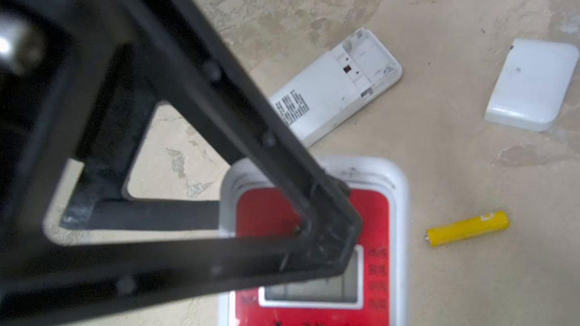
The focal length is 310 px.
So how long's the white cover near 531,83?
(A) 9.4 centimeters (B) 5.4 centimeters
(B) 5.4 centimeters

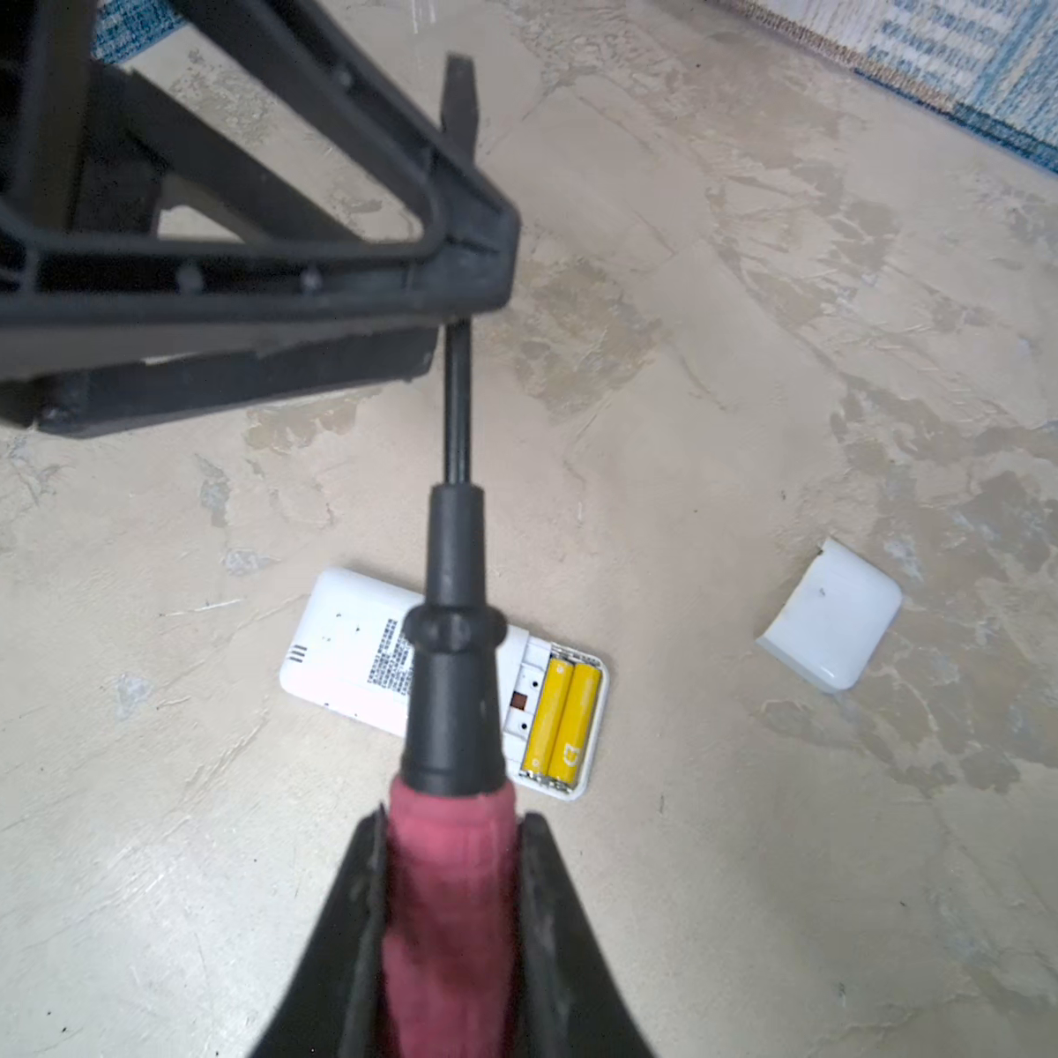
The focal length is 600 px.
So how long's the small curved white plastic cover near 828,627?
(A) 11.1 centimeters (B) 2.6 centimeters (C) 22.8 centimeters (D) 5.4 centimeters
(D) 5.4 centimeters

